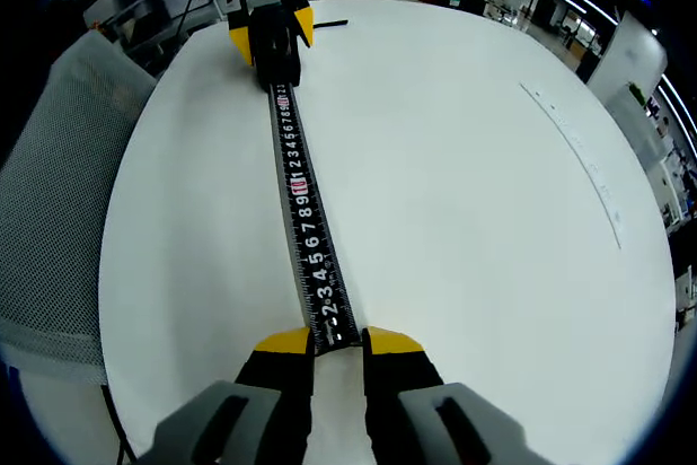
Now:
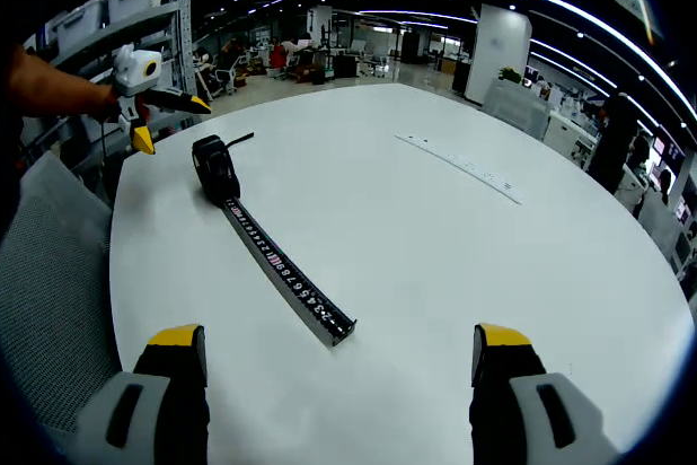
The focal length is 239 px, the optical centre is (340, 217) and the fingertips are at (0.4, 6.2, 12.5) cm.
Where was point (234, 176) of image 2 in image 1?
[295, 57]
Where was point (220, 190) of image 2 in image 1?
[272, 71]
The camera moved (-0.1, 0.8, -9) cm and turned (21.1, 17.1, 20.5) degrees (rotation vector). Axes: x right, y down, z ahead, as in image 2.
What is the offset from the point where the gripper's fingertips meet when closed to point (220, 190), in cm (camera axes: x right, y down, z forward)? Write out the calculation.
Match in image 1: (272, 71)
Lens distortion: noticeable, but triangulation still works here
Corrected for the turn = (272, 71) rotated by (-21.1, -17.1, -20.5) degrees = (166, 204)
Disparity in x = 166 - 220 = -54 px
Pixels from centre = 166 - 340 = -174 px
Depth = (focal length * move right - pixels from centre * move ahead) / disparity = (239 * (-0.1) - (-174) * (-9)) / (-54) = (-23.9 - 1566) / (-54) = -1589.9 / (-54) = 29.4 cm
Right of the camera ≈ -16.3 cm
Down from the camera ≈ -3.7 cm
From the fingertips = (right, down, depth) - fingertips = (-16.3, -3.7, 29.4) - (0.4, 6.2, 12.5) = (-16.7, -9.9, 16.9) cm
Between the fingers? no
